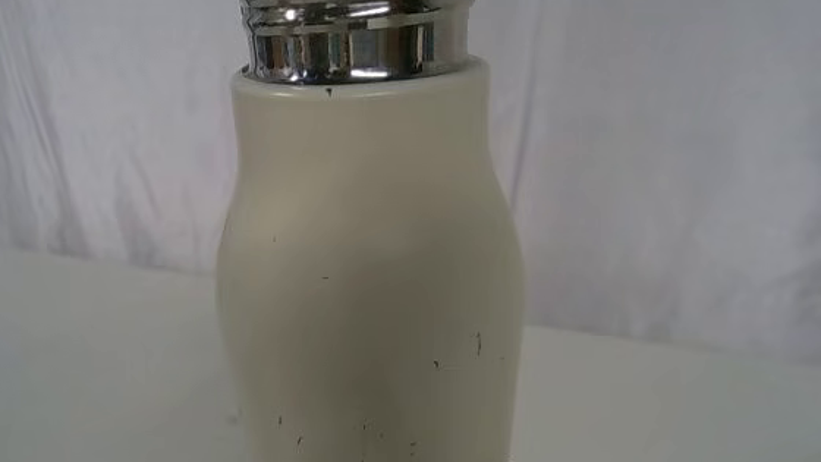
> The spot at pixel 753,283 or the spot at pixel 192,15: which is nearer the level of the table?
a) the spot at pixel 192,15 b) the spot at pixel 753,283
b
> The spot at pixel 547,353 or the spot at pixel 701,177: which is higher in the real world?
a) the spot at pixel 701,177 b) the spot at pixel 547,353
a
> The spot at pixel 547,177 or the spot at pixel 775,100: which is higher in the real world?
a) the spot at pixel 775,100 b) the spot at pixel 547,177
a
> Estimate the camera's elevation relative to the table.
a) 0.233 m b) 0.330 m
a
